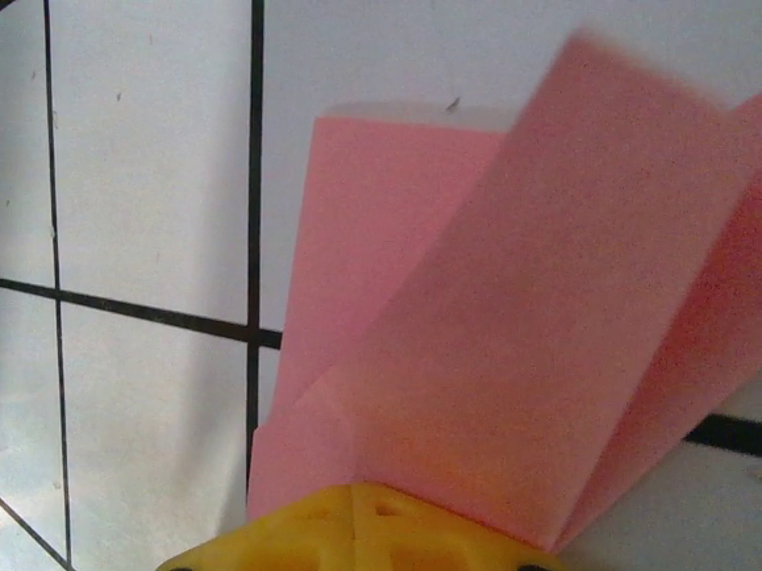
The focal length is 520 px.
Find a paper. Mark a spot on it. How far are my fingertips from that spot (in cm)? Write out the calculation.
Where the fingertips would meet: at (352, 513), depth ≈ 9.3 cm
Paper: at (500, 301), depth ≈ 6.6 cm
Ahead = object depth - fingertip depth = 6.6 - 9.3 = -2.7 cm
Right of the fingertips ≈ 1.8 cm
Down from the fingertips ≈ -3.7 cm
Straight-line distance = √(ahead² + right² + down²) = √((-2.7)² + 1.8² + (-3.7)²) = 4.9 cm
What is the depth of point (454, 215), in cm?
7.2
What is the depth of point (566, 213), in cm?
6.1
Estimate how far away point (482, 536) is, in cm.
7.0
